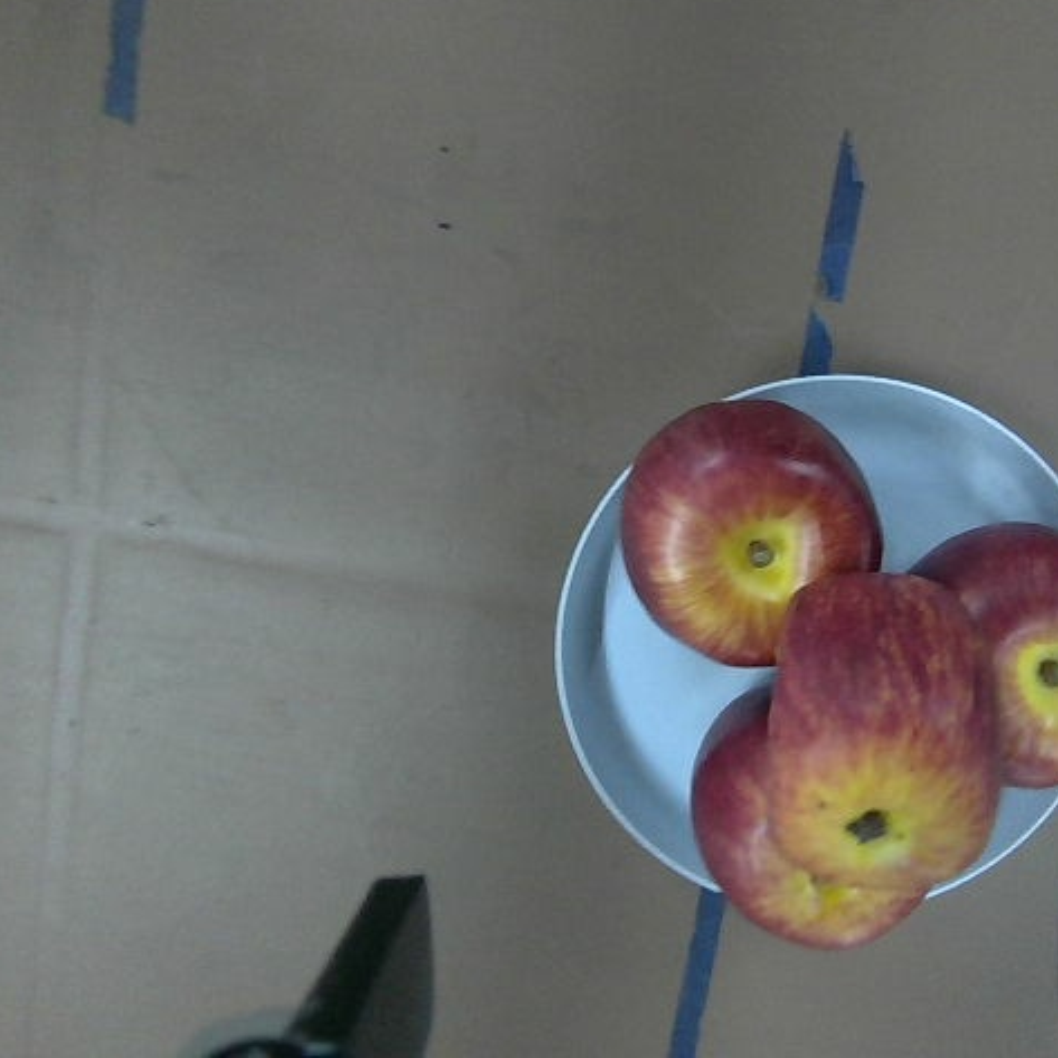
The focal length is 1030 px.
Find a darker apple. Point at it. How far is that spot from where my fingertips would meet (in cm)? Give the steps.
Where the fingertips would meet: pixel (743, 903), depth ≈ 16.0 cm
Darker apple: pixel (886, 788), depth ≈ 22.7 cm
Forward = object depth - fingertip depth = 22.7 - 16.0 = 6.7 cm
Right of the fingertips ≈ 3.6 cm
Down from the fingertips ≈ 0.0 cm
Straight-line distance = √(forward² + right² + down²) = √(6.7² + 3.6² + 0.0²) = 7.6 cm
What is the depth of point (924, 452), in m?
0.34
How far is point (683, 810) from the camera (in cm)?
35.2
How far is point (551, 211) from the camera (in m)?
0.33
